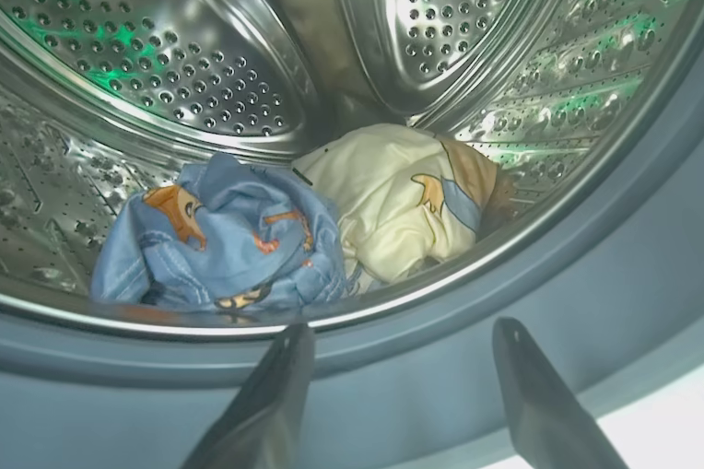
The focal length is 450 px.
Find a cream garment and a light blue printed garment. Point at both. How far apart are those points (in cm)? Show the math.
Cream garment: pixel (405, 181), depth ~ 31.6 cm
Light blue printed garment: pixel (221, 242), depth ~ 22.7 cm
Difference across the image ~ 10.2 cm
Depth difference = 31.6 - 22.7 = 8.9 cm
Total distance = sqrt(difference across the image**2 + depth difference**2) = sqrt(10.2**2 + 8.9**2) = 13.5 cm
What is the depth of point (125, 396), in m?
0.168
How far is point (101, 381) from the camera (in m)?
0.168
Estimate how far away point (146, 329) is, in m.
0.196
